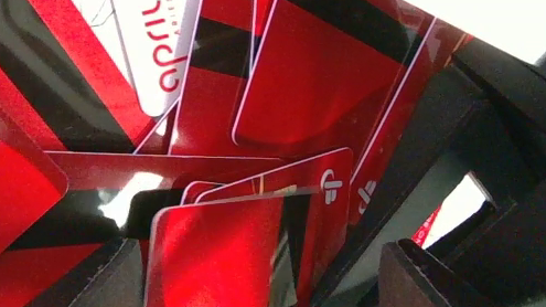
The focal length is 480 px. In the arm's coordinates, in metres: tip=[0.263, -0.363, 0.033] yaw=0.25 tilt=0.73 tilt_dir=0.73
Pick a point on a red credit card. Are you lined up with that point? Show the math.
Red credit card: pixel (341, 39)
Going straight down, the gripper lands at: (212, 234)
Gap right in the picture ≈ 0.042 m
Gap up in the picture ≈ 0.044 m
Picture right, in the arm's axes = (cos(yaw), sin(yaw)) = (cos(0.25), sin(0.25)) = (0.969, 0.247)
Picture up, in the arm's axes = (-sin(yaw), cos(yaw)) = (-0.247, 0.969)
Move = gap right · picture right + gap up · picture up = 0.042 · (0.969, 0.247) + 0.044 · (-0.247, 0.969) = (0.030, 0.053) m
Target = tip + move = (0.263, -0.363) + (0.030, 0.053) = (0.293, -0.310) m
Length of the move = √(0.030² + 0.053²) = 0.061 m
Lined up (within 0.02 m)? 0.061 ≥ 0.02, so no
